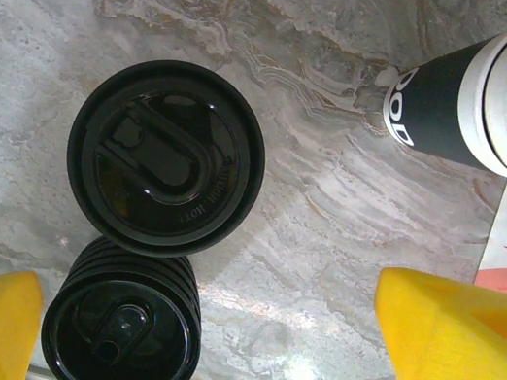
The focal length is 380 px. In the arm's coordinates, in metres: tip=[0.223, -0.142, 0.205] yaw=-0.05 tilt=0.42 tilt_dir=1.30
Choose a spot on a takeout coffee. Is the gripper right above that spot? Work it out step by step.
Takeout coffee: at (167, 156)
Spot straight below the gripper: (190, 222)
Error right in the image ≈ -0.009 m
Error up in the image ≈ 0.029 m
Image right, in the arm's axes = (cos(yaw), sin(yaw)) = (cos(-0.05), sin(-0.05)) = (0.999, -0.050)
Image up, in the arm's axes = (-sin(yaw), cos(yaw)) = (0.050, 0.999)
Move = error right · image right + error up · image up = -0.009 · (0.999, -0.050) + 0.029 · (0.050, 0.999) = (-0.008, 0.029) m
Target = tip + move = (0.223, -0.142) + (-0.008, 0.029) = (0.215, -0.113) m
Distance to move = √((-0.008)² + 0.029²) = 0.030 m
Lined up (within 0.02 m)? 0.030 ≥ 0.02, so no
